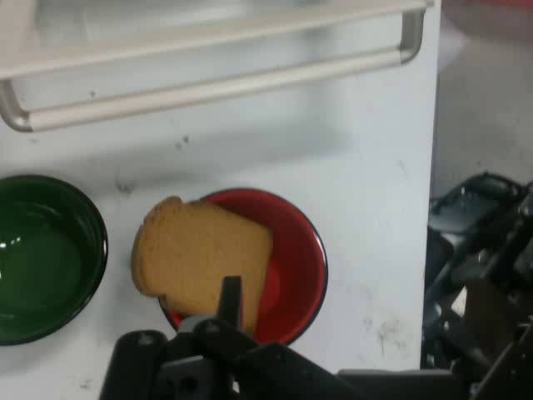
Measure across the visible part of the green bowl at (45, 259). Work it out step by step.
Real size ≈ 14.5 cm
Opposite edges: (54, 178), (54, 332)
Apparent size = 332 - 178 = 154 px
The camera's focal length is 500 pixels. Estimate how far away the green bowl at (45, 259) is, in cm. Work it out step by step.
Distance = focal length × real size / apparent size = 500 × 14.5 / 154 = 47.1 cm
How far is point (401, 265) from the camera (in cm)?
54.2
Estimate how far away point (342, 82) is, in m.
0.61
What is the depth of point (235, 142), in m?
0.58
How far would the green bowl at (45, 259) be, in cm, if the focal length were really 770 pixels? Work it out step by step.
Distance = focal length × real size / apparent size = 770 × 14.5 / 154 = 72.5 cm
